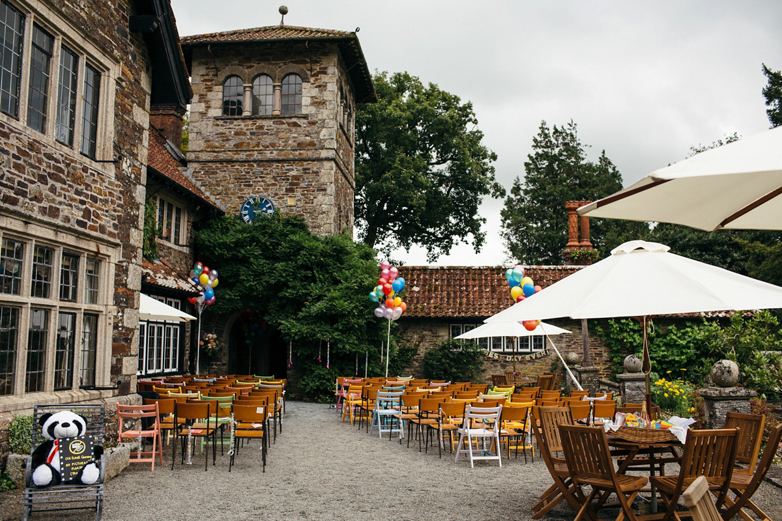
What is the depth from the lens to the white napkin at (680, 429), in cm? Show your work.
Edge pixels: (668, 421), (696, 421)
Actual size across the view ≈ 24.6 cm
Size in pixels = 696 - 668 = 28 px
Focal length ≈ 650 px
Depth = focal length · actual size / size in pixels = 650 · 24.6 / 28 = 571.1 cm
